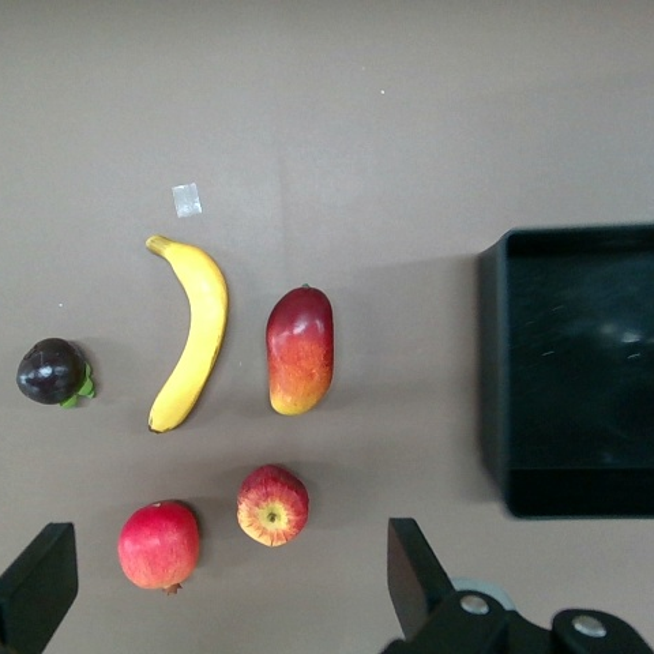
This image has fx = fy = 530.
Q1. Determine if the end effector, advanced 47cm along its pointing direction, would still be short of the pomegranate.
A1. nope

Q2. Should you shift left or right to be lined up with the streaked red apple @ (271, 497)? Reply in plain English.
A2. Right, as far as I can tell.

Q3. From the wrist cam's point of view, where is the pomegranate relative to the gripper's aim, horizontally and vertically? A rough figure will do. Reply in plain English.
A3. 9cm to the left and 16cm down should do it.

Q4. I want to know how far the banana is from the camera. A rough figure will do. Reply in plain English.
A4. 49cm.

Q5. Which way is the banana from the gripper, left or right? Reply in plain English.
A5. left

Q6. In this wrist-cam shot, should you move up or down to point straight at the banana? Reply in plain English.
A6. I'd say up.

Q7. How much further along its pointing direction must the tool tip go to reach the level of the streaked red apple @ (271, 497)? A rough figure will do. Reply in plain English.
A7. It's 31cm.

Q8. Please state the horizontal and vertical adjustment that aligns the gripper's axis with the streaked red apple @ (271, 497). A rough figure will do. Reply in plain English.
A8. The sideways and vertical offset from the gripper's axis to the streaked red apple @ (271, 497) is 1cm to the right and 12cm down.

